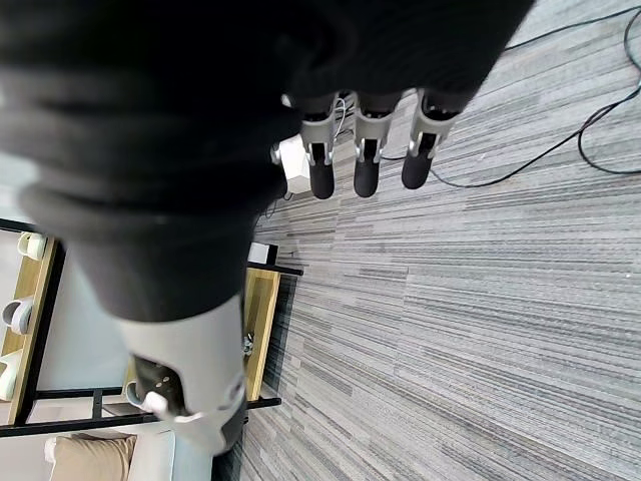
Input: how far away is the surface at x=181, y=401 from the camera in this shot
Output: About 0.064 m.
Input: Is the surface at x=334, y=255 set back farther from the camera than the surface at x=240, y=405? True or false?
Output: True.
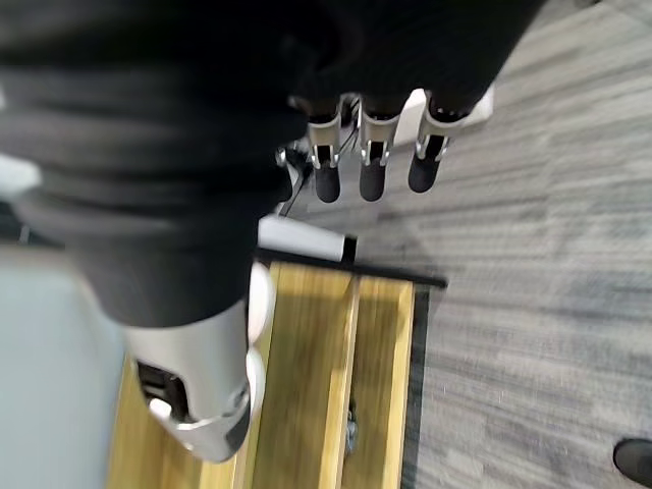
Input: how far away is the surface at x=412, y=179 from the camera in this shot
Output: About 0.181 m.
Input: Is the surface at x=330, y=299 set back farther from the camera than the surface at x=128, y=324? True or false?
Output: True.
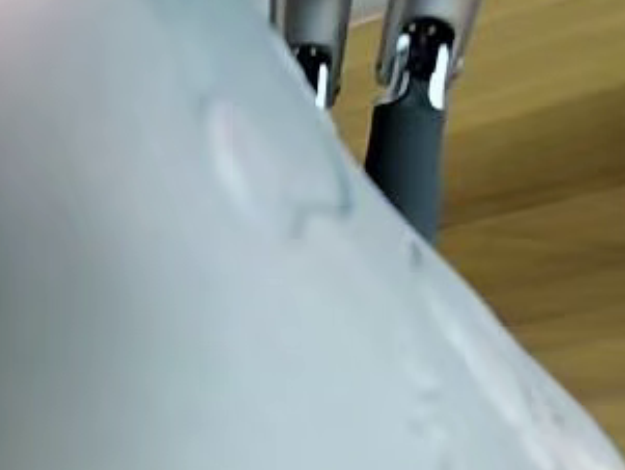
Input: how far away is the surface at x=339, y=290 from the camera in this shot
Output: About 0.068 m.
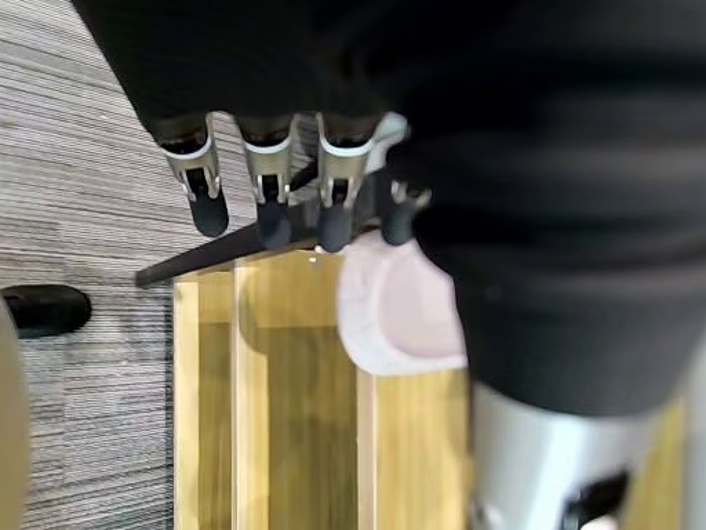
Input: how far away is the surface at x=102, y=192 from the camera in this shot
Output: About 0.577 m.
